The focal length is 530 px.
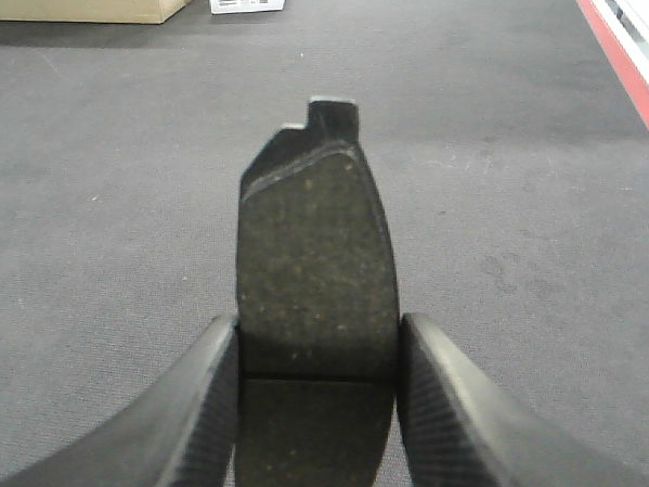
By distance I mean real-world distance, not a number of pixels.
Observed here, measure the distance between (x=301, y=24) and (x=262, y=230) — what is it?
89.3 centimetres

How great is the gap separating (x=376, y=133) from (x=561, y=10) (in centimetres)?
49.3

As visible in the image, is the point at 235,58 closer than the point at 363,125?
No

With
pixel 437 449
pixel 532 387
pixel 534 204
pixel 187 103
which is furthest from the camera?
pixel 187 103

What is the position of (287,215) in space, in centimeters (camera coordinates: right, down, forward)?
(-0.8, -0.6, 11.7)

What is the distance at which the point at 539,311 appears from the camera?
0.427 metres

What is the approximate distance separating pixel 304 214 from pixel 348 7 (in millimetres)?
960

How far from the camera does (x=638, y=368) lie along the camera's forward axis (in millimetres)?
385

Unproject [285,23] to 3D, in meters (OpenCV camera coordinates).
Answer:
(-0.069, -0.391, 0.934)

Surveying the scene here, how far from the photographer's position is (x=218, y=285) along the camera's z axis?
47.2cm

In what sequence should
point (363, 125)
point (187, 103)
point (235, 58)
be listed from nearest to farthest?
1. point (363, 125)
2. point (187, 103)
3. point (235, 58)

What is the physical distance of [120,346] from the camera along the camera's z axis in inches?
16.96

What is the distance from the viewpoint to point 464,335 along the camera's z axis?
41.5 centimetres

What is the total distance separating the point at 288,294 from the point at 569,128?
1.969ft

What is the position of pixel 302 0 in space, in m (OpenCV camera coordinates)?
(-0.042, -0.470, 1.016)

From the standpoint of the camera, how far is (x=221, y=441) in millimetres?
71

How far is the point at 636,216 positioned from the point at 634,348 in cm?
16.0

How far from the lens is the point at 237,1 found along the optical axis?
0.981 m

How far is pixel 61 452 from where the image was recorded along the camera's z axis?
7.8 cm

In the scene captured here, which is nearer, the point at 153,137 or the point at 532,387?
the point at 532,387

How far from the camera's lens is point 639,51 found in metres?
0.770

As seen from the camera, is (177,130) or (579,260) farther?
(177,130)

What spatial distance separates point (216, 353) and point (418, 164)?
514 millimetres
